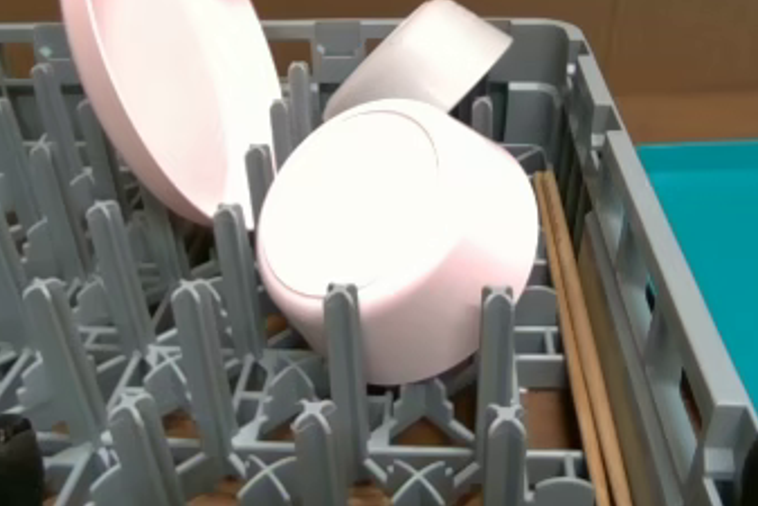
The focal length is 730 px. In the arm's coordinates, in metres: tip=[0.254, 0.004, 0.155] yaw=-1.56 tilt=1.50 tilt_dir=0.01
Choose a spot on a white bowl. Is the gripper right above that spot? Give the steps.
White bowl: pixel (401, 208)
Going straight down, the gripper lands: below the picture
Offset right in the picture ~ 0.002 m
Offset up in the picture ~ 0.162 m
Picture right, in the arm's axes = (cos(yaw), sin(yaw)) = (cos(-1.56), sin(-1.56)) = (0.011, -1.000)
Picture up, in the arm's axes = (-sin(yaw), cos(yaw)) = (1.000, 0.011)
Move = offset right * picture right + offset up * picture up = 0.002 * (0.011, -1.000) + 0.162 * (1.000, 0.011) = (0.162, 0.000) m
New position = tip + move = (0.254, 0.004) + (0.162, 0.000) = (0.416, 0.004) m
Distance to move = sqrt(0.162**2 + 0.000**2) = 0.162 m
Lined up (within 0.02 m)? 0.162 >= 0.02, so no
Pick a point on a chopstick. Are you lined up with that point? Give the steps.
Chopstick: pixel (581, 351)
Going straight down, the gripper lands: below the picture
Offset right in the picture ~ 0.077 m
Offset up in the picture ~ 0.169 m
Picture right, in the arm's axes = (cos(yaw), sin(yaw)) = (cos(-1.56), sin(-1.56)) = (0.011, -1.000)
Picture up, in the arm's axes = (-sin(yaw), cos(yaw)) = (1.000, 0.011)
Move = offset right * picture right + offset up * picture up = 0.077 * (0.011, -1.000) + 0.169 * (1.000, 0.011) = (0.170, -0.075) m
New position = tip + move = (0.254, 0.004) + (0.170, -0.075) = (0.424, -0.071) m
Distance to move = sqrt(0.170**2 + (-0.075)**2) = 0.186 m
Lined up (within 0.02 m)? 0.186 >= 0.02, so no
